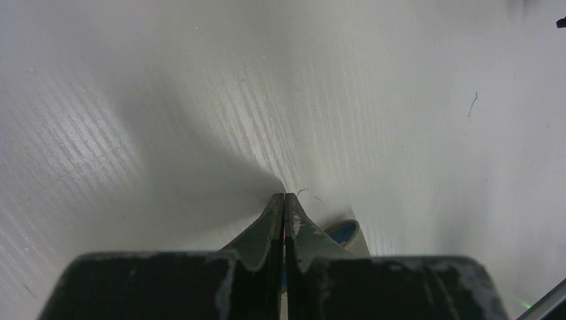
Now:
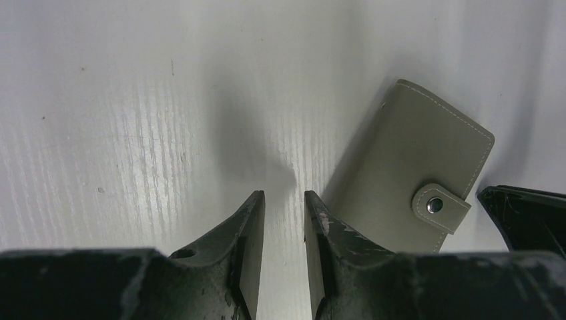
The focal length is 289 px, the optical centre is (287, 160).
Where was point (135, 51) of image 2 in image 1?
out of view
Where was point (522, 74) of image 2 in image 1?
[417, 118]
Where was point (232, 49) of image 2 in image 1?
[90, 244]
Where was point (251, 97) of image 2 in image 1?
hidden
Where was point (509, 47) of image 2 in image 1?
[399, 100]
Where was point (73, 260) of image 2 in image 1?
on the gripper
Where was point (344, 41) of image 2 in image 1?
[217, 178]
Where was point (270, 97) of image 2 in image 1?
hidden
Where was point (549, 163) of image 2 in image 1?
[460, 177]
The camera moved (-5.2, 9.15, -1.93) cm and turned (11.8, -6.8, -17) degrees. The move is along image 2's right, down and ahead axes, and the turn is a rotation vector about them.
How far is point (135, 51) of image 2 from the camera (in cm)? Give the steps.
Same point in image 1: out of view, so can't triangulate
Estimated depth ≈ 13.3 cm
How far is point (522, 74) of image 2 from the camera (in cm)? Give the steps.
Same point in image 1: (417, 118)
Lens distortion: small
Without the rotation = (417, 118) rotated by (-11.8, 6.8, 17) degrees = (459, 224)
Parallax in y = 224 - 74 = 150 px
Pixels from centre = 224 - 160 = 64 px
Depth = (focal length * move down - pixels from centre * move ahead) / parallax = (289 * 9.15 - 64 * (-1.93)) / 150 = (2644.35 - (-123.52)) / 150 = 2767.87 / 150 = 18.5 cm
